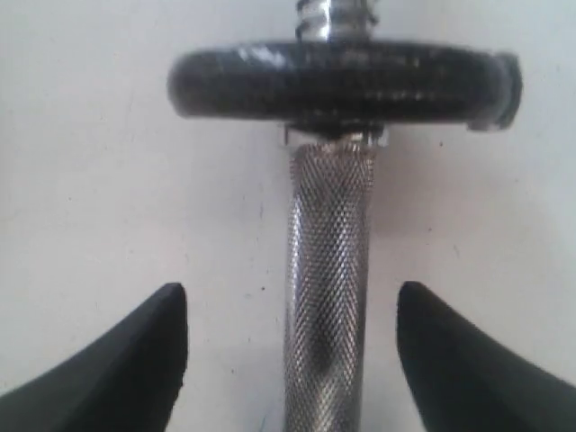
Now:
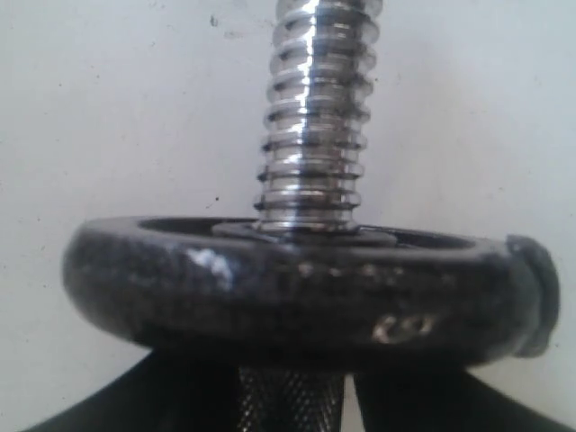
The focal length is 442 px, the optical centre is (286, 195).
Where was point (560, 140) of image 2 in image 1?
out of view
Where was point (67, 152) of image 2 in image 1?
[112, 26]
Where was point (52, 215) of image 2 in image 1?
[104, 81]
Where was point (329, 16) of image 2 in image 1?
out of view
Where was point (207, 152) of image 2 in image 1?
[229, 21]
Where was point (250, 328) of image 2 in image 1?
on the gripper
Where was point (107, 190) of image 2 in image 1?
[147, 58]
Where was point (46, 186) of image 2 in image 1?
[97, 57]
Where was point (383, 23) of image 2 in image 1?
out of view
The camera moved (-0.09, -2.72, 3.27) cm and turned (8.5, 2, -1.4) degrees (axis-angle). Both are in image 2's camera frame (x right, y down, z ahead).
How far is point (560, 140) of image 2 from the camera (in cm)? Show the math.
Match in image 1: out of view, so can't triangulate
Estimated depth ≈ 13.4 cm
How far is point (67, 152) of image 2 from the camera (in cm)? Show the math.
Match in image 1: (112, 26)
Lens distortion: small
Corrected for the turn = (112, 26) rotated by (-8.5, -2, 1.4) degrees = (105, 92)
Parallax in y = 92 - 152 = -60 px
Pixels from centre = 92 - 195 = -103 px
Depth = (focal length · move down - pixels from centre · move ahead) / parallax = (442 · (-2.72) - (-103) · 3.27) / (-60) = (-1202.24 - (-336.81)) / (-60) = -865.43 / (-60) = 14.4 cm
